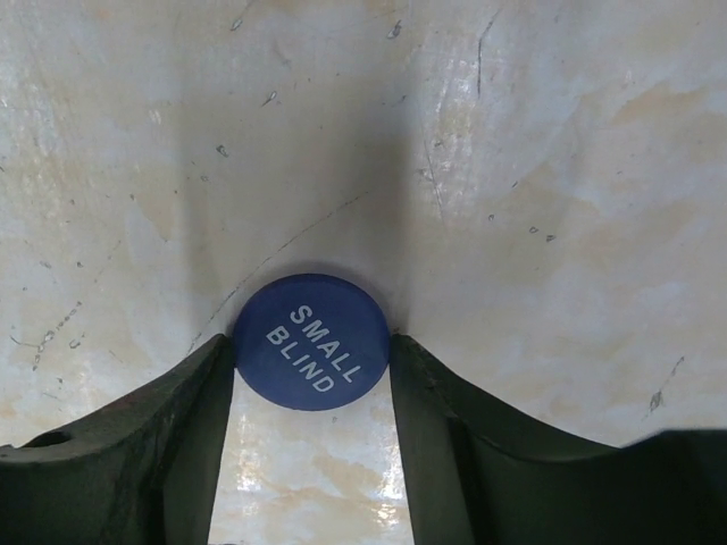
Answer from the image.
I'm trying to figure out if pixel (343, 294) or pixel (523, 451) is closer to the camera. Which? Reply in plain English. Answer: Comparing pixel (343, 294) with pixel (523, 451), the nearer to the camera is pixel (523, 451).
Report the depth value at pixel (132, 277). Reply in plain English. Answer: Pixel (132, 277) is at a depth of 5.4in.
What distance separates pixel (527, 41) from the camera? Reply in plain English. Answer: From where the picture was taken, pixel (527, 41) is about 4.6in away.
Give the depth of pixel (214, 261) relative to the camera. Reply in plain English. Answer: In this image, the depth of pixel (214, 261) is roughly 5.3in.
Kindly provide the distance between pixel (523, 451) and pixel (527, 41). Reply in plain English. Answer: As the crow flies, pixel (523, 451) to pixel (527, 41) is 3.7in.
